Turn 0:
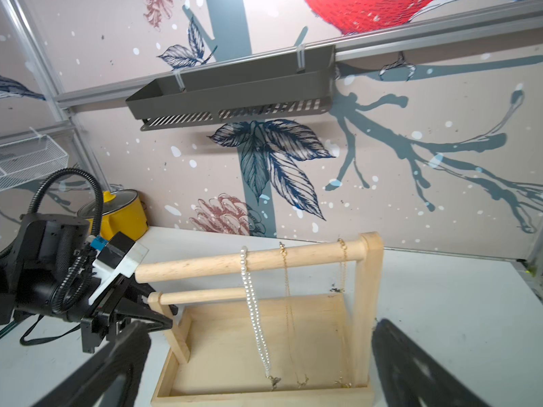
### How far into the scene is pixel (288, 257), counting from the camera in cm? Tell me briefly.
Looks like 21.6 cm.

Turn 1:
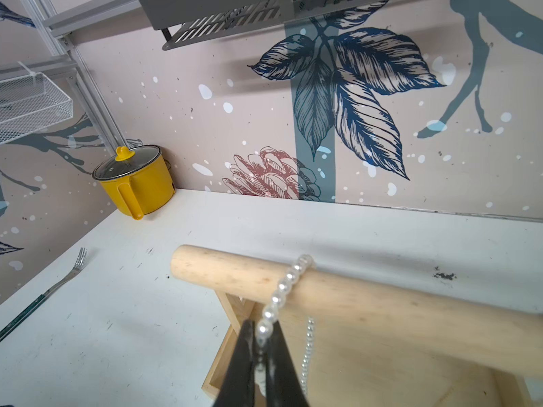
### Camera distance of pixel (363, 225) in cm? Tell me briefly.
About 45.8 cm.

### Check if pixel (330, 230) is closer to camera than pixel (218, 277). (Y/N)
N

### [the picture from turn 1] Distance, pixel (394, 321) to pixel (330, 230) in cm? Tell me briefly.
That's roughly 38.6 cm.

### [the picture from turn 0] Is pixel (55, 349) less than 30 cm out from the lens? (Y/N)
N

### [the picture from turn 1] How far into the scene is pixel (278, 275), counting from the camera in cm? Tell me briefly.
9.9 cm.

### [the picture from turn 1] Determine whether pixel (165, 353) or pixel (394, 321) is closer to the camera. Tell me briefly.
Looks like pixel (394, 321).

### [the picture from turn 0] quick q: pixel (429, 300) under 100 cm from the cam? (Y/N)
Y

